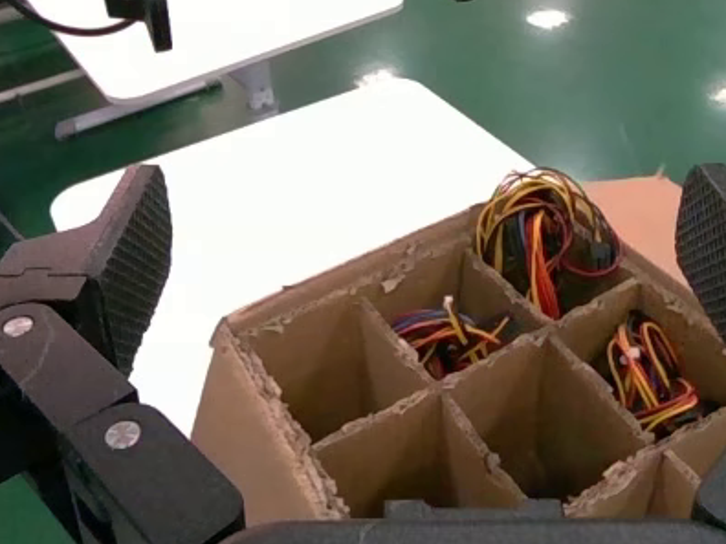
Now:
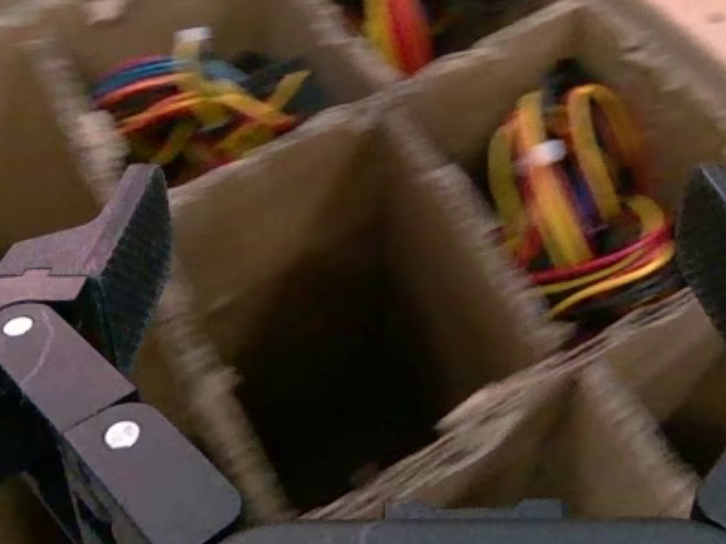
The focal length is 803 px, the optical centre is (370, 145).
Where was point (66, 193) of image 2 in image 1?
[346, 391]
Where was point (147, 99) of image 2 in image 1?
[427, 331]
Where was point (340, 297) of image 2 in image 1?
[514, 450]
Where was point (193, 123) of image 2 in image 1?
[455, 343]
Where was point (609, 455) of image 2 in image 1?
[681, 495]
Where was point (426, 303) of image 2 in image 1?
[570, 445]
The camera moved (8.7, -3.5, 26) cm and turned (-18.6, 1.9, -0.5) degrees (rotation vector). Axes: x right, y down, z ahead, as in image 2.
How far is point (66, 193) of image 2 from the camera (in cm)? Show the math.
In image 1: (346, 391)
Lens distortion: small
Without the rotation = (346, 391) rotated by (18.6, -1.9, 0.5) degrees = (320, 123)
Shift in x = 320 - 66 = 254 px
Pixels from centre = 320 - 370 = -50 px
Depth = (focal length · move right - pixels from centre · move ahead) / shift = (803 · 8.7 - (-50) · 26) / 254 = (6986.1 - (-1300)) / 254 = 8286.1 / 254 = 32.6 cm
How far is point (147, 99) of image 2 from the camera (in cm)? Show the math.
In image 1: (427, 331)
Lens distortion: small
Without the rotation = (427, 331) rotated by (18.6, -1.9, 0.5) degrees = (399, 67)
Shift in x = 399 - 147 = 252 px
Pixels from centre = 399 - 370 = 29 px
Depth = (focal length · move right - pixels from centre · move ahead) / shift = (803 · 8.7 - 29 · 26) / 252 = (6986.1 - 754) / 252 = 6232.1 / 252 = 24.7 cm
